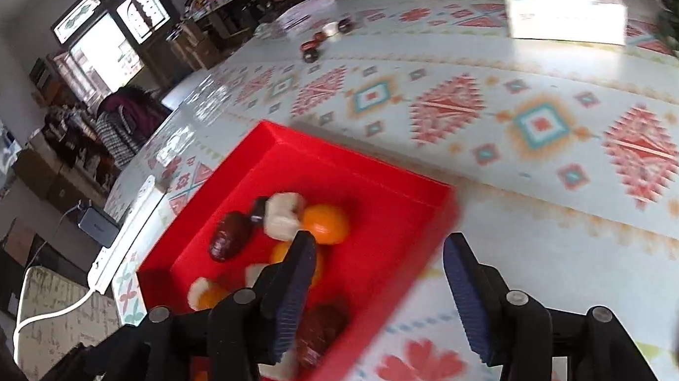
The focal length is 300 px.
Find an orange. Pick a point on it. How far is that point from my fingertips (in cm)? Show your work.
Where the fingertips would meet: at (380, 243), depth ≈ 12.9 cm
Orange: at (326, 223), depth ≈ 19.4 cm
Ahead = object depth − fingertip depth = 19.4 − 12.9 = 6.5 cm
Right of the fingertips ≈ -3.5 cm
Down from the fingertips ≈ 0.5 cm
Straight-line distance = √(ahead² + right² + down²) = √(6.5² + (-3.5)² + 0.5²) = 7.4 cm
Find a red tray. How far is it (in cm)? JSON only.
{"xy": [375, 265], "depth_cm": 19.4}
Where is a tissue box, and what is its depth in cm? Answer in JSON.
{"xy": [572, 10], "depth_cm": 24.2}
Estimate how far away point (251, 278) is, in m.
0.19
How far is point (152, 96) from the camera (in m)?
1.06
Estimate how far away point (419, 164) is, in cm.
24.3
